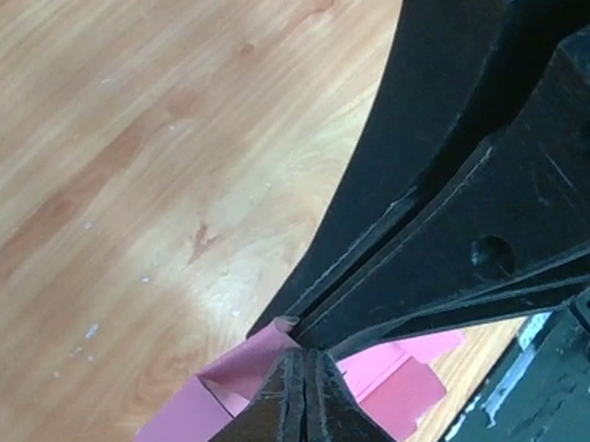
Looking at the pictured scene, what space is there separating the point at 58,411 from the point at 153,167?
13.5cm

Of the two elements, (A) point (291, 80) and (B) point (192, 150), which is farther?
(A) point (291, 80)

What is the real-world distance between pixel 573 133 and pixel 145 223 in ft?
0.975

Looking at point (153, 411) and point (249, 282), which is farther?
point (249, 282)

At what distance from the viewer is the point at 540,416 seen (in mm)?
462

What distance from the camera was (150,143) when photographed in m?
0.362

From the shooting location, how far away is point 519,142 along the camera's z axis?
0.309ft

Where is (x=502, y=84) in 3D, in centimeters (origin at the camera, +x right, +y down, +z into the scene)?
(3.0, -1.9, 9.8)

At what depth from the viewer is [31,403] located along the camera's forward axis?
0.327 meters

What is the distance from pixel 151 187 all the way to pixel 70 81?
65 mm

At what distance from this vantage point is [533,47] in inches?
3.66

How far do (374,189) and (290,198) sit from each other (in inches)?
10.61

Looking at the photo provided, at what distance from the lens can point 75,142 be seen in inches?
13.62

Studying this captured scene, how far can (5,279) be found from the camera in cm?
32.7

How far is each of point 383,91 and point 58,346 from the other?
0.881ft

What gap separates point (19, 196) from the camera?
1.091 ft

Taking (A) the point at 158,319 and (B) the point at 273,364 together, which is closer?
(B) the point at 273,364

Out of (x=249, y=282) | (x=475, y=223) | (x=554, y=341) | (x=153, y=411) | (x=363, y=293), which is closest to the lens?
(x=475, y=223)

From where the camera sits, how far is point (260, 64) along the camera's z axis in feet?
1.287

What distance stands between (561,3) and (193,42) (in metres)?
0.310

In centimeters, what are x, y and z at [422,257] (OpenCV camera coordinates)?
(2.3, 0.7, 12.0)

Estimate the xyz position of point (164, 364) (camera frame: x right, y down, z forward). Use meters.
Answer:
(-0.070, 0.077, 0.357)

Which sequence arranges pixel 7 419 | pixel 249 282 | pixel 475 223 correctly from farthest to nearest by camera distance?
pixel 249 282 → pixel 7 419 → pixel 475 223
